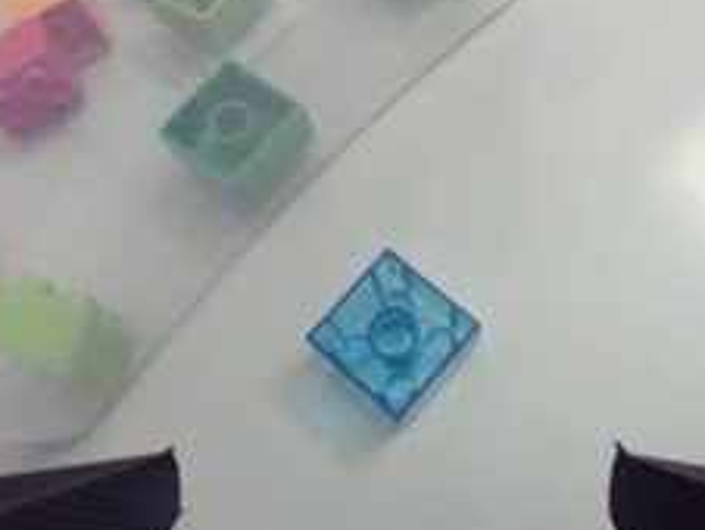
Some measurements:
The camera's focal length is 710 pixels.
Width across the translucent blue brick at column 397, row 328, please. Answer: 3.1 cm
what depth is the translucent blue brick at column 397, row 328 at Answer: 17.7 cm
